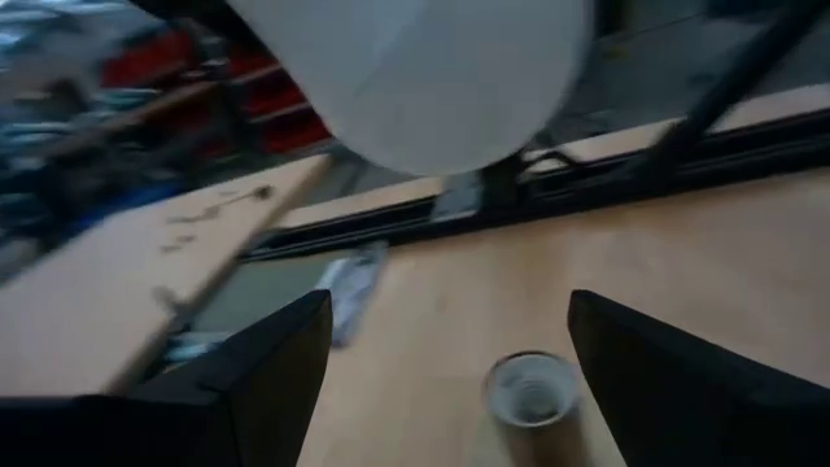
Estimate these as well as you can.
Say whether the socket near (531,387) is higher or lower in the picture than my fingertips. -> lower
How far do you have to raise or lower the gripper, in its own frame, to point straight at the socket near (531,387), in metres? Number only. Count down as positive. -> 0.075
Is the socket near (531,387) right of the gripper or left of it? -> right
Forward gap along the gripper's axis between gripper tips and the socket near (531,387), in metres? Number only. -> 0.060
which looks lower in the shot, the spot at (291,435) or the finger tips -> the spot at (291,435)
